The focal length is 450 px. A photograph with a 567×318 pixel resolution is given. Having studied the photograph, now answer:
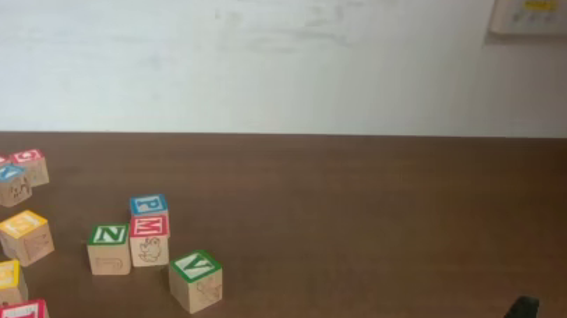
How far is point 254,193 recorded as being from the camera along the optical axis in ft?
1.605

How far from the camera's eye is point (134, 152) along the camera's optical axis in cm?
55.4

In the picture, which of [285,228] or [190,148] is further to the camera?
[190,148]

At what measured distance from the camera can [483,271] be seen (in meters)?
0.399

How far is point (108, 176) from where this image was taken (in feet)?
1.630

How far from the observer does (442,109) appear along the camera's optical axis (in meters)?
0.653

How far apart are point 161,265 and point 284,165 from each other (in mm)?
229

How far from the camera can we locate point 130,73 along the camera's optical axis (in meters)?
0.577

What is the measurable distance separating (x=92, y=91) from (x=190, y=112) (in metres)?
0.132

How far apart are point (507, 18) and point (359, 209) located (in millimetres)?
331

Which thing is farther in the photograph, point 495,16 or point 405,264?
point 495,16

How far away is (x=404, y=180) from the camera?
0.539 meters

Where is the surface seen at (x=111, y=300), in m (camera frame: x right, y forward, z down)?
(-0.130, 0.324, 0.107)

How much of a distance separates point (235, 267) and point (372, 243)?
130 millimetres

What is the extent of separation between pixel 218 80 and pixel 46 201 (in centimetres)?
26.5

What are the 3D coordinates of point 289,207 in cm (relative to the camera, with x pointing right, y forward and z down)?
(0.5, 46.8, 5.0)

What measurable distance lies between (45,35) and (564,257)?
0.610 m

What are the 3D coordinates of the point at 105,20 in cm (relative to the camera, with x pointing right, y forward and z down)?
(-21.9, 54.5, -17.1)

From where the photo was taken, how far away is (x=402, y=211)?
1.565 ft

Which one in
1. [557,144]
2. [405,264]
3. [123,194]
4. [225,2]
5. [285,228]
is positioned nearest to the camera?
[405,264]

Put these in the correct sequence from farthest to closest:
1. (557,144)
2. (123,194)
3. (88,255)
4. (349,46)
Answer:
(557,144) > (349,46) > (123,194) > (88,255)

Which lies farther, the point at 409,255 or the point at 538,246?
the point at 538,246

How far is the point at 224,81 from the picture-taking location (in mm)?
598
